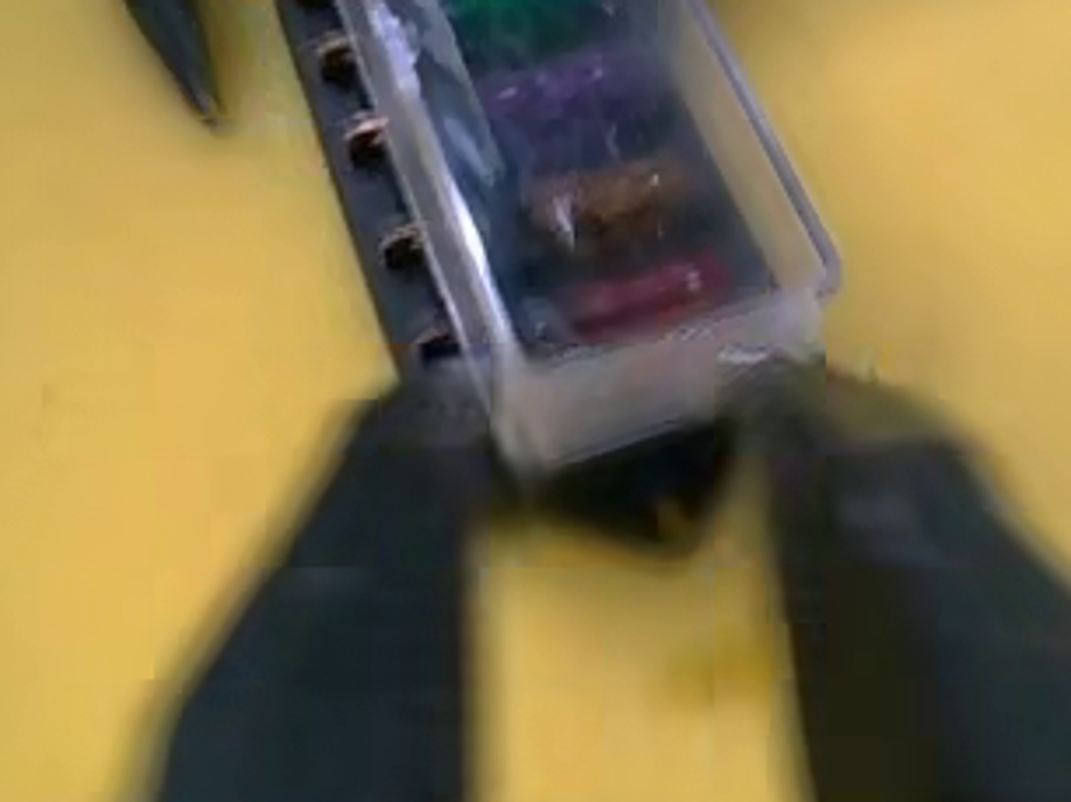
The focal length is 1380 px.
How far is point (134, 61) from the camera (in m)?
0.216
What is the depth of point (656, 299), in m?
0.168
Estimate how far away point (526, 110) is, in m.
0.181
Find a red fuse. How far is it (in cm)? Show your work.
Location: (642, 302)
Opposite edges: (570, 318), (729, 278)
Size in pixels = √((729 - 570)² + (318 - 278)²) = 164 px
Real size ≈ 2.1 cm
Distance from the camera = focal length × real size / size in pixels = 1380 × 2.1 / 164 = 17.7 cm
